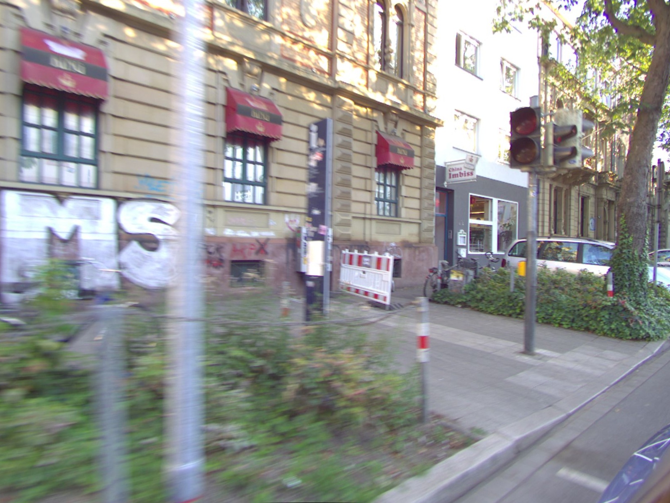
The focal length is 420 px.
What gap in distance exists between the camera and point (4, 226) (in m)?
5.98

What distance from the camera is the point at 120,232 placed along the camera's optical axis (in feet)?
23.4

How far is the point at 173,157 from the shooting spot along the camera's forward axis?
25.7 feet

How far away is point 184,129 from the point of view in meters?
2.15

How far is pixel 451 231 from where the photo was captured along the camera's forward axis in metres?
15.0

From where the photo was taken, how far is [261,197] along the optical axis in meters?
9.35

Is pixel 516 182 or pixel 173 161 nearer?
pixel 173 161

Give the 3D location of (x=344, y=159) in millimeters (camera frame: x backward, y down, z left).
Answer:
(-10815, -2306, -245)

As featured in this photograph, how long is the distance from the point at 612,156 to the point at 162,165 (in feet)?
92.6

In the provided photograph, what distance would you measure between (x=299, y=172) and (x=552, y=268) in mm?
6636

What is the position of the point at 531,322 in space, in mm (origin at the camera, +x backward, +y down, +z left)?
(-7725, 1224, -3536)

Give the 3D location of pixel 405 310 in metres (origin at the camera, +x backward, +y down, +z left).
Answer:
(-8.28, 1.13, -1.39)

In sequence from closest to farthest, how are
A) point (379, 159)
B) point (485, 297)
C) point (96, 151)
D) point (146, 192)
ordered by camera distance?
1. point (96, 151)
2. point (146, 192)
3. point (485, 297)
4. point (379, 159)

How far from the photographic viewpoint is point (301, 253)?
9695mm

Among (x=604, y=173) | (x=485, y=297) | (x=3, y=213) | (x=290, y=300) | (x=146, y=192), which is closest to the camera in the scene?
(x=290, y=300)

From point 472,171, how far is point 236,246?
8638 millimetres

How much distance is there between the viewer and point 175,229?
789 cm

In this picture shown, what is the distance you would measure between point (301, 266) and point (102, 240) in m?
4.24

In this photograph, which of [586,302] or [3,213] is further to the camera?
[586,302]

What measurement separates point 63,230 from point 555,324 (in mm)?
8550

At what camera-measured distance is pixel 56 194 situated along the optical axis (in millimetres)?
6472

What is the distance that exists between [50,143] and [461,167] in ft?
38.3

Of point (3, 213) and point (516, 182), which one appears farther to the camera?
point (516, 182)
